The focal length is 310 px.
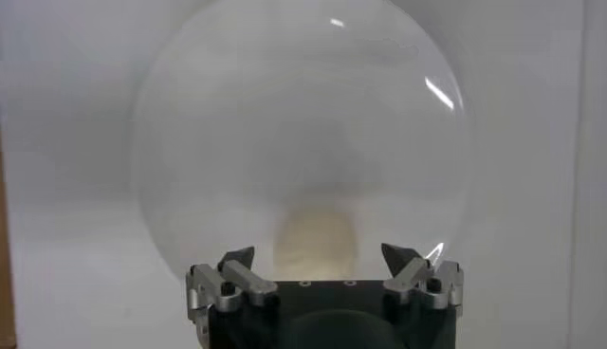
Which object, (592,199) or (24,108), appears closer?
(24,108)

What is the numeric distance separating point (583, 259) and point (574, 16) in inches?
11.46

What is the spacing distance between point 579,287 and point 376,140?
0.33m

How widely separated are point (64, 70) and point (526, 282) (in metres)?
0.53

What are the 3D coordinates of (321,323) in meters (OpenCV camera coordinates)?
(0.006, 0.060, 0.131)

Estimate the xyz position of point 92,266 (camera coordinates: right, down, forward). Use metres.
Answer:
(-0.182, 0.074, 0.264)

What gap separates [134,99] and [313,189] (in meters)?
0.17

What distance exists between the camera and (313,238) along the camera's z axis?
0.998 feet

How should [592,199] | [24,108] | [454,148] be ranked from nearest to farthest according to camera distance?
[24,108], [454,148], [592,199]

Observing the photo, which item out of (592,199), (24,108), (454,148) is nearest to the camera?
(24,108)

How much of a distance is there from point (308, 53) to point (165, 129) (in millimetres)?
141

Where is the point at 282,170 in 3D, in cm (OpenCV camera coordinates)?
(-2.2, -0.9, 29.1)

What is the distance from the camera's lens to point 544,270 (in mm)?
386

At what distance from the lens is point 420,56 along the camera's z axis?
297 mm

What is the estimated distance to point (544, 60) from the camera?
1.169ft

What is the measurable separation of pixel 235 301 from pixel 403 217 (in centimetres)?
22.3

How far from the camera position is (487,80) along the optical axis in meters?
0.34

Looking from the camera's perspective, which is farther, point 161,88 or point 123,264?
point 123,264

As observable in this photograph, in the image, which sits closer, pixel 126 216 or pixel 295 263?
pixel 126 216

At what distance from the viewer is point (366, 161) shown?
0.31m

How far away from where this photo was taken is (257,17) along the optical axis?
0.26m

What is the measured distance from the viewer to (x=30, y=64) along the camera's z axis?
244 mm

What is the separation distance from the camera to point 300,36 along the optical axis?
277mm
